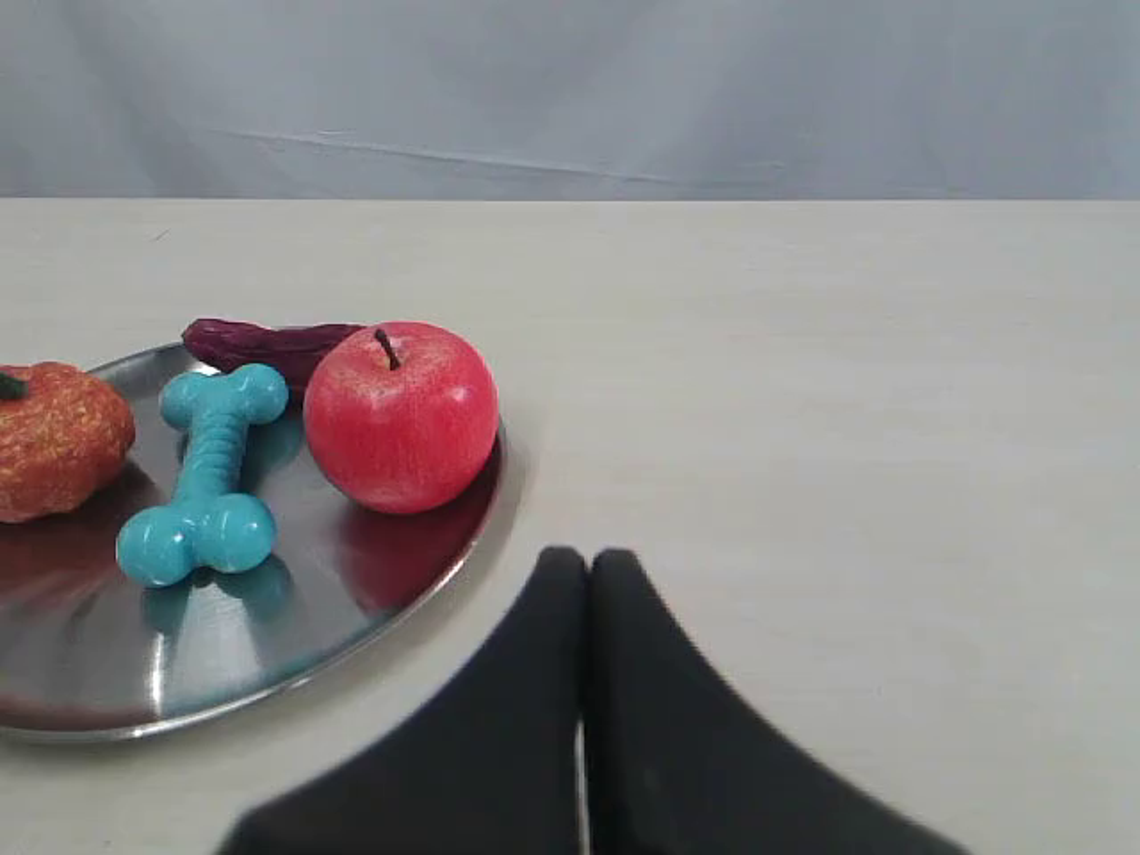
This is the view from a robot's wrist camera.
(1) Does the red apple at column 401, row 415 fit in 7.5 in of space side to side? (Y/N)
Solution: Y
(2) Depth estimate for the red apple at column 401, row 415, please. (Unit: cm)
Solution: 35.0
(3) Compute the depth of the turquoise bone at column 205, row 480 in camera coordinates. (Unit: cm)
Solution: 37.8
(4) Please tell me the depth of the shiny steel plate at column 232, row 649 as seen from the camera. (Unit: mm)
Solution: 331
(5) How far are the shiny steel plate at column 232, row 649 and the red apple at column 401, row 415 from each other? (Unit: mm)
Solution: 107
